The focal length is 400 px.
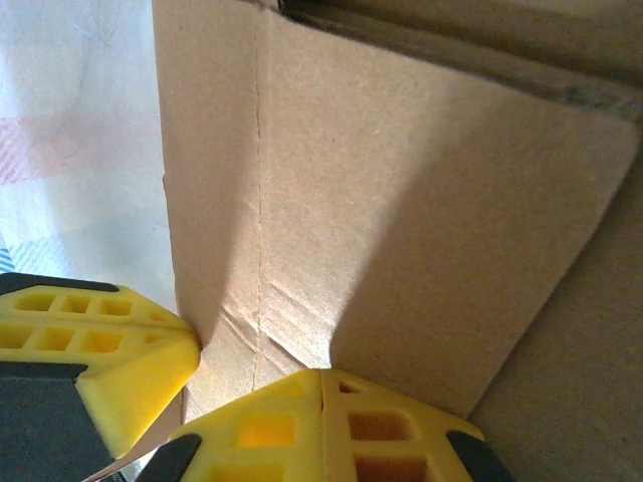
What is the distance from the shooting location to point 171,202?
0.430 ft

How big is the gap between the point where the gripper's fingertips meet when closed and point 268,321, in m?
0.03

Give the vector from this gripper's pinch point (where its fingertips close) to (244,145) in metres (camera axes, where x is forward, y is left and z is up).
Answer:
(0.002, 0.019, 0.058)

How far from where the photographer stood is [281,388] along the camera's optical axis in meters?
0.08

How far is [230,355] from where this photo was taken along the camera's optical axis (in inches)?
5.28

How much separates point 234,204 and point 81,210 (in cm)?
14.8

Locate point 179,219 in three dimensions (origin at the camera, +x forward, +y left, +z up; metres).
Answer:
(0.131, 0.046, 0.008)

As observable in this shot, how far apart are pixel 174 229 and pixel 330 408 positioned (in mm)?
89

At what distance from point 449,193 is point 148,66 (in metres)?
0.10

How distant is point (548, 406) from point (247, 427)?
50 millimetres

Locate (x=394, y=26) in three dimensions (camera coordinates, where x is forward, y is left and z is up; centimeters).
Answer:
(6.1, -1.2, 3.4)

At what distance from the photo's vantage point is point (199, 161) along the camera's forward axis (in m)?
0.11

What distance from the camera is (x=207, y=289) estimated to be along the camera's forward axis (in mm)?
132

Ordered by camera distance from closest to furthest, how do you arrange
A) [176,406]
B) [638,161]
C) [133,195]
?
[638,161], [133,195], [176,406]

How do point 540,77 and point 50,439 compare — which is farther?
point 50,439

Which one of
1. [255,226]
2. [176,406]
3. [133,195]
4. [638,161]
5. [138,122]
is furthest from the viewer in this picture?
[176,406]

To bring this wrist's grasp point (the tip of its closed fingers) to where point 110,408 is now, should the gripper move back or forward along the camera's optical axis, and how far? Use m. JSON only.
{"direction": "forward", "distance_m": 0.024}

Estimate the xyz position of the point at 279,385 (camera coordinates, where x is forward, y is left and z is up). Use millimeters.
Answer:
(81, 8, -29)

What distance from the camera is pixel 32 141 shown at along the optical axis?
0.24 metres

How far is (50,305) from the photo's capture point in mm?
138

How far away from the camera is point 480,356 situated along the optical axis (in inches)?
2.64

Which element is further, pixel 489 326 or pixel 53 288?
pixel 53 288

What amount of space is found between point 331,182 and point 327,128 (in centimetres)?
1.0

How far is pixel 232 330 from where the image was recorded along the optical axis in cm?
12.8

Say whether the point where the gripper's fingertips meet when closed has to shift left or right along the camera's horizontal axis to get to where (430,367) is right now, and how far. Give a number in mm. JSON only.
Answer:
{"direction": "right", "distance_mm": 20}

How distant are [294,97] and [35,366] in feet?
0.33
